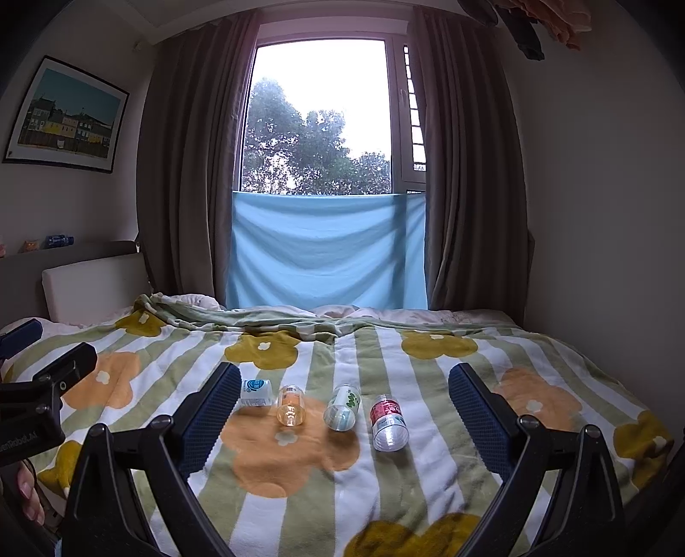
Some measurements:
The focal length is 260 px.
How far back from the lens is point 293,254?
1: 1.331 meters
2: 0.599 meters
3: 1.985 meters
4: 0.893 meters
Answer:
1
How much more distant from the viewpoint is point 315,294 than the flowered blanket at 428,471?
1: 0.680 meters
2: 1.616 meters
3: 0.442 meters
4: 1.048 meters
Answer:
4
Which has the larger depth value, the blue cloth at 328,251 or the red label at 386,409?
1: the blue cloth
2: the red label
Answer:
1
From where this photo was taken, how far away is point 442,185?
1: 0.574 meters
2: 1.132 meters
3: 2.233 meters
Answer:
2
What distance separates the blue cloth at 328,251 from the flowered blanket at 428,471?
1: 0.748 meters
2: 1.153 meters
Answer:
2
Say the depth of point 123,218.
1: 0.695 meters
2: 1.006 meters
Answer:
2
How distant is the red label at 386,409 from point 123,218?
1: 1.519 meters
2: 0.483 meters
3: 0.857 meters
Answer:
1
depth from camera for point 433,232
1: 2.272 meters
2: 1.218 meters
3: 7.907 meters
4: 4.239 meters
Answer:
2
